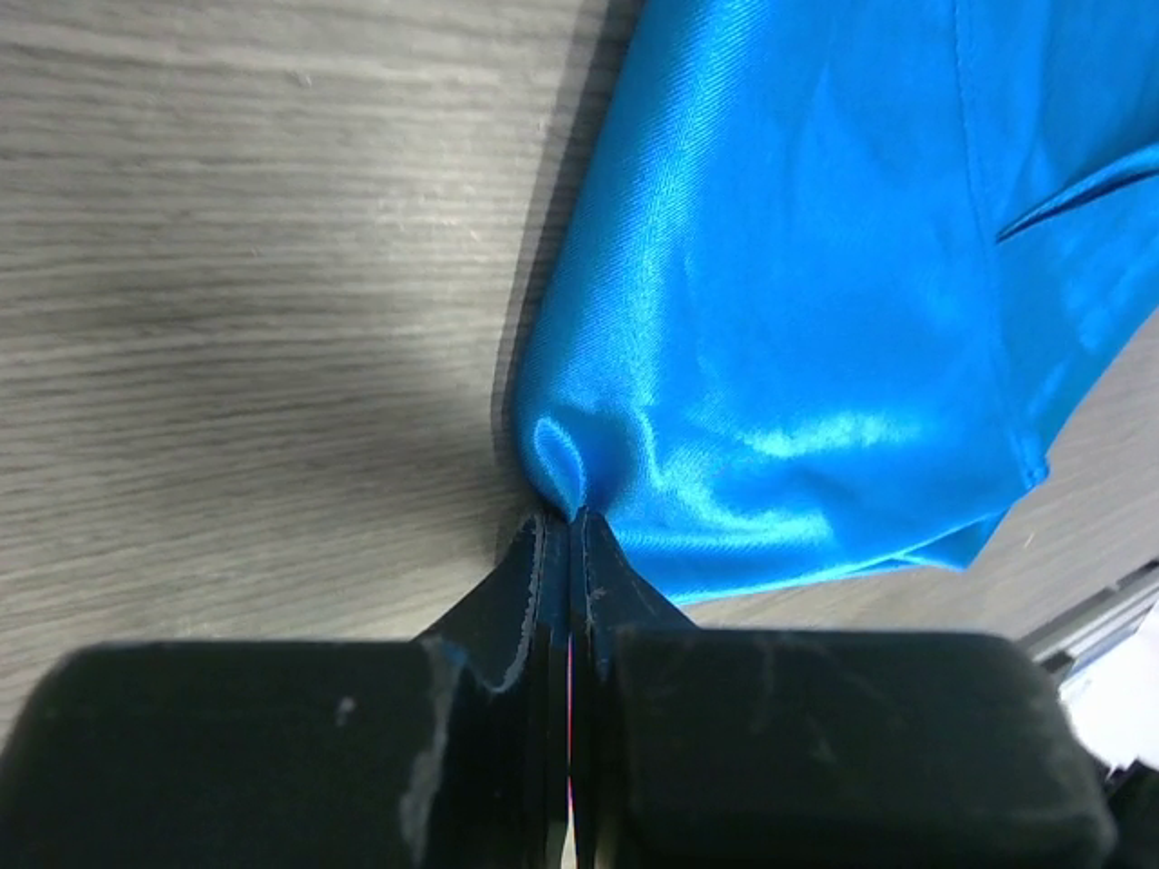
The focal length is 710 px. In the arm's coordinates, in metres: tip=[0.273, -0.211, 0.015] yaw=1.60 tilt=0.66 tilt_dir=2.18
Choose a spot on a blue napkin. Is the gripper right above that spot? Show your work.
Blue napkin: at (797, 272)
Where the gripper would land: (549, 510)
Gap right in the picture ≈ 0.062 m
Gap up in the picture ≈ 0.043 m
Picture right, in the arm's axes = (cos(yaw), sin(yaw)) = (cos(1.60), sin(1.60)) = (-0.029, 1.000)
Picture up, in the arm's axes = (-sin(yaw), cos(yaw)) = (-1.000, -0.029)
Move = gap right · picture right + gap up · picture up = 0.062 · (-0.029, 1.000) + 0.043 · (-1.000, -0.029) = (-0.045, 0.061) m
Target = tip + move = (0.273, -0.211) + (-0.045, 0.061) = (0.228, -0.150) m
Distance to move = √((-0.045)² + 0.061²) = 0.076 m
Lined up (within 0.02 m)? 0.076 ≥ 0.02, so no
